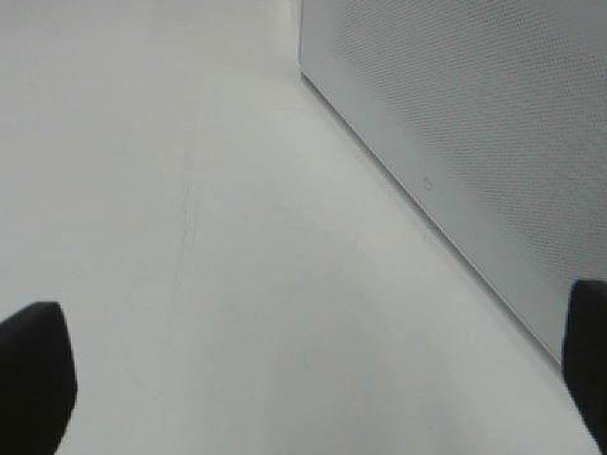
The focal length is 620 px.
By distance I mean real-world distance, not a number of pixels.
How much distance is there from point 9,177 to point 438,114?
1.026ft

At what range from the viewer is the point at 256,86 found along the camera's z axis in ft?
1.761

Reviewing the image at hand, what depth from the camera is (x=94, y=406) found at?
0.367m

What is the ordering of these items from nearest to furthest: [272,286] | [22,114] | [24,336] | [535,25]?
[24,336] < [535,25] < [272,286] < [22,114]

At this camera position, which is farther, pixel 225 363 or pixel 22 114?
pixel 22 114

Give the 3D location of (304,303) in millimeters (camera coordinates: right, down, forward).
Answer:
(1, 49, 410)

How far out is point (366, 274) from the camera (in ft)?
1.393

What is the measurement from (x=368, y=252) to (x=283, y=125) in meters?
0.139

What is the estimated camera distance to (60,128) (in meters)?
0.499

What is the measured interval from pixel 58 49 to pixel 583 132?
45.6 centimetres

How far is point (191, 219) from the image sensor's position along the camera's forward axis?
1.472 feet

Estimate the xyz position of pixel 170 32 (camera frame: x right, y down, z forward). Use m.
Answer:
(-0.125, -0.183, 0.580)

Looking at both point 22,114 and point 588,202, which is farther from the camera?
point 22,114

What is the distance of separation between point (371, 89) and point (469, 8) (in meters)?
0.132

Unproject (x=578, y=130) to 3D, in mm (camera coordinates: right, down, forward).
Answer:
(130, -46, 291)

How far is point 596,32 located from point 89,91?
0.406m

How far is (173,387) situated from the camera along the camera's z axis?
37.5cm

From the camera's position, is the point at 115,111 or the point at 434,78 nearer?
the point at 434,78

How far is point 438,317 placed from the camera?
40.6cm

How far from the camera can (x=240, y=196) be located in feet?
1.515

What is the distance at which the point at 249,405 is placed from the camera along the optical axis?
370 millimetres

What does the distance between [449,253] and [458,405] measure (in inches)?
4.24

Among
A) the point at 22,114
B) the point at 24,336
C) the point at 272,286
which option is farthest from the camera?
the point at 22,114
